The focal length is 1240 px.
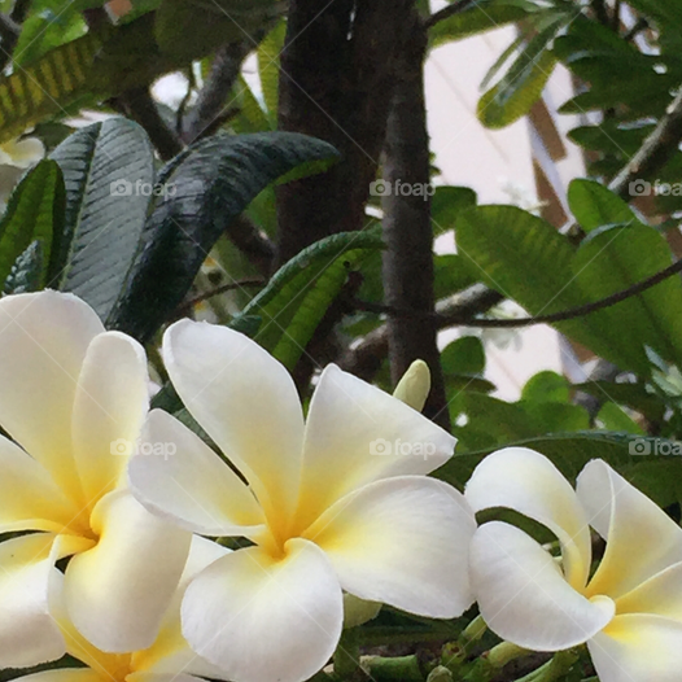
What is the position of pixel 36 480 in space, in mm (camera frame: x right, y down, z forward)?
(-89, 41, 361)

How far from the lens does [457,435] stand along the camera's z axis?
3.32 feet

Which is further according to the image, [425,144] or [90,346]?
[425,144]

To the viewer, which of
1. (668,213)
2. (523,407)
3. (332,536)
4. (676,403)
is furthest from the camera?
(668,213)

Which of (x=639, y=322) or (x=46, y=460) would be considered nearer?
(x=46, y=460)

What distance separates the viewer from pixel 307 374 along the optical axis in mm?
880

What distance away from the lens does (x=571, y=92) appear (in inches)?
119

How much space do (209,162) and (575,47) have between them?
932 mm

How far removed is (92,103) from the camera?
1026 millimetres

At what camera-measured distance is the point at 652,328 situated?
3.33 feet

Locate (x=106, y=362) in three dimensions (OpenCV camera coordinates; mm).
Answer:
(-66, 6, 349)

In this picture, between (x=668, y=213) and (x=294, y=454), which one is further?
(x=668, y=213)

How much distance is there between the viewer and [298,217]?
844mm

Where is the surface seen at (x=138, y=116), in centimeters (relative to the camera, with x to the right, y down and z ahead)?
(-17, -19, 104)

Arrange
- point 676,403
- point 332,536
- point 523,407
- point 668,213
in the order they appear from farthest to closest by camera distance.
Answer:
point 668,213 → point 523,407 → point 676,403 → point 332,536

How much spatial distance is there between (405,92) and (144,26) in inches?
9.5

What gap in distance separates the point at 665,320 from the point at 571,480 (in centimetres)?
52

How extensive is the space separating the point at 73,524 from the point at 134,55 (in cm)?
63

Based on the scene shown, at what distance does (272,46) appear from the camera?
3.97ft

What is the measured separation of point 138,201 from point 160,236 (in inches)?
1.2

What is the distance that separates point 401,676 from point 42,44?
0.92m

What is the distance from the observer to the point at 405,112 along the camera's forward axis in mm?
1060

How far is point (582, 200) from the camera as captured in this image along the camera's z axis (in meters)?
1.06
